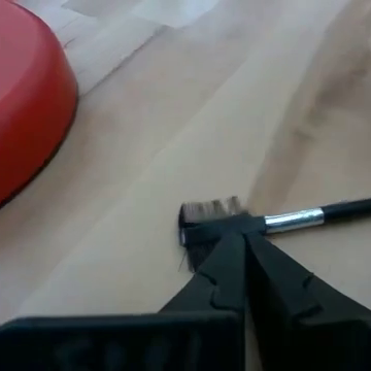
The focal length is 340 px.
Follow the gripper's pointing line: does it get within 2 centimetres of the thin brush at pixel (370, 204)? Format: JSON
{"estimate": false}
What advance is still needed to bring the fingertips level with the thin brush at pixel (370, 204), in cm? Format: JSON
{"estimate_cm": 1.5}
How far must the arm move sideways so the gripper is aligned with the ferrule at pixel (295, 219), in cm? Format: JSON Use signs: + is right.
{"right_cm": 1.7}
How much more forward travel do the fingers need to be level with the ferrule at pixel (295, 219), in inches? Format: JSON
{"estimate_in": 0.4}
